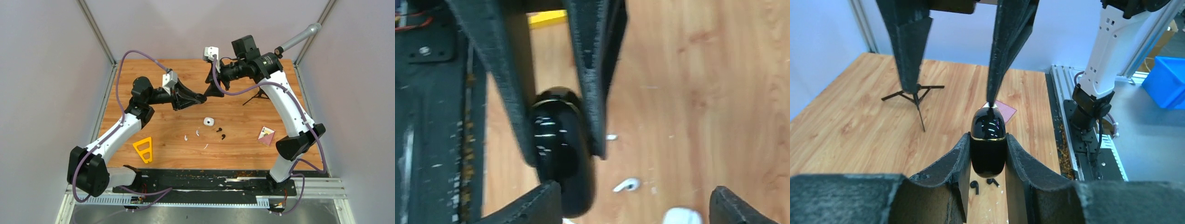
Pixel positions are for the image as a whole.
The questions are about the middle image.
(1) Compute the depth of the spot at pixel x=614, y=197 in camera coordinates. Report lengths in cm. Tell me briefly.
Solution: Estimated at 47.3 cm.
(2) How much extra distance from the camera does the spot at pixel x=398, y=45 have compared with the spot at pixel x=635, y=218 in cm? Tell me briefly.
Solution: Roughly 11.2 cm.
(3) By what amount is the spot at pixel x=645, y=103 deeper than the spot at pixel x=583, y=183 in cm? Tell me briefly.
Solution: Roughly 34.3 cm.
(4) I want to know how far the spot at pixel x=477, y=92 is from the camera. Report lengths in cm. Tell me briefly.
Solution: Around 54.6 cm.
(5) Need depth of the spot at pixel x=552, y=131 from the camera. Report lengths in cm. Tell me briefly.
Solution: Roughly 15.2 cm from the viewpoint.
